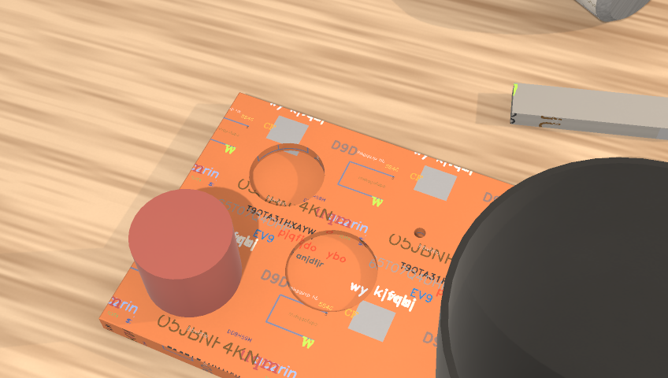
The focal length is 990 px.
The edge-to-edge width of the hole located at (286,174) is 0.032 metres.
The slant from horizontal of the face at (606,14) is 71 degrees.
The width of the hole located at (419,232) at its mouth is 0.005 metres.
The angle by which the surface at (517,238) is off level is 88 degrees.
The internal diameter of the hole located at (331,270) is 0.037 metres.
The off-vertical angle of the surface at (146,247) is 90 degrees.
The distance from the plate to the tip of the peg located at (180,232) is 0.032 metres.
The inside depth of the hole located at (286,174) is 0.006 metres.
